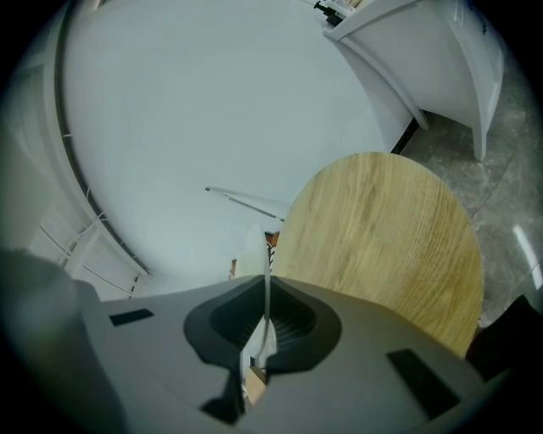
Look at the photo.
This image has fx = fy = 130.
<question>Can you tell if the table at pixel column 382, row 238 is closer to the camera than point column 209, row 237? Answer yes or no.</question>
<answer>Yes</answer>
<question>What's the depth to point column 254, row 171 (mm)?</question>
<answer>731 millimeters</answer>
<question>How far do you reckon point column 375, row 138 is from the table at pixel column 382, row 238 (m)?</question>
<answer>0.786 meters</answer>
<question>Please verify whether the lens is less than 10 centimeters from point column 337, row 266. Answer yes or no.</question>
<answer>No</answer>
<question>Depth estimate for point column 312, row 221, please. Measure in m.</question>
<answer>0.350 meters</answer>
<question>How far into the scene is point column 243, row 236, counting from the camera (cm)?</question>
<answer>119.0 centimeters</answer>
